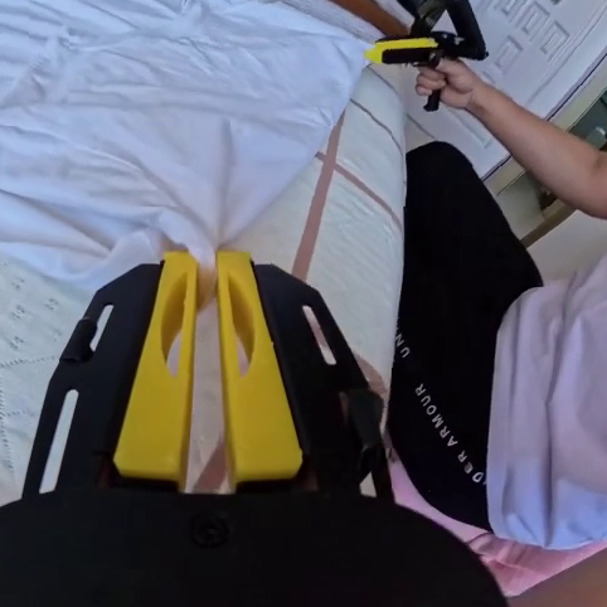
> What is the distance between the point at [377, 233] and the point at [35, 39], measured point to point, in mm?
440 millimetres
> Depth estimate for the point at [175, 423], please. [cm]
6.9 centimetres
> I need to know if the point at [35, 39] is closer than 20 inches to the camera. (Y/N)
Y
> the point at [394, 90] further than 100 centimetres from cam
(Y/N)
N
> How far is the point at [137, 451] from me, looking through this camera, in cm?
6.2 centimetres
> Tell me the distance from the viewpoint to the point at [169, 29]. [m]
0.353 metres
